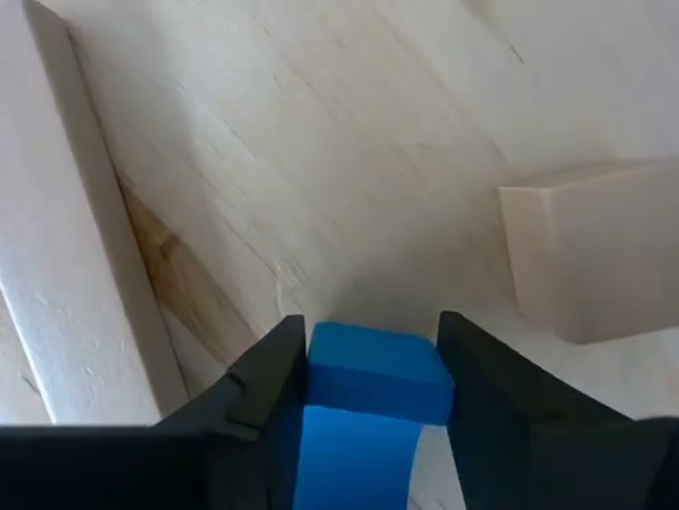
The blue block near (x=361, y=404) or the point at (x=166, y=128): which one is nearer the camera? Going with the blue block near (x=361, y=404).
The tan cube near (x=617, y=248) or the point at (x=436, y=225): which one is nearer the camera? Going with the tan cube near (x=617, y=248).
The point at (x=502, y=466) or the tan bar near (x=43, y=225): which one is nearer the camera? Going with the point at (x=502, y=466).
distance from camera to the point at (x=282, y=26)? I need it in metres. 0.107 metres or so.
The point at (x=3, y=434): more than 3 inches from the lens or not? No
